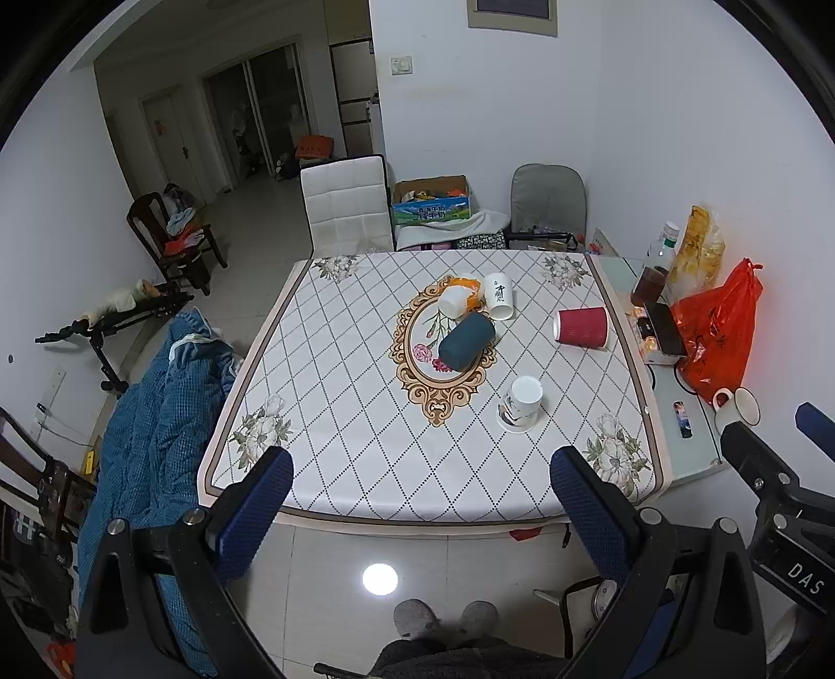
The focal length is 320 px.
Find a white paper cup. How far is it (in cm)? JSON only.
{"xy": [497, 283], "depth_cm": 67.2}
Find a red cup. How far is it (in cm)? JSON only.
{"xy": [575, 326], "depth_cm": 58.3}
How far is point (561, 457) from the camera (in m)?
0.105
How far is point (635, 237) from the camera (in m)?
0.951
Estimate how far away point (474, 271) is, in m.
0.803
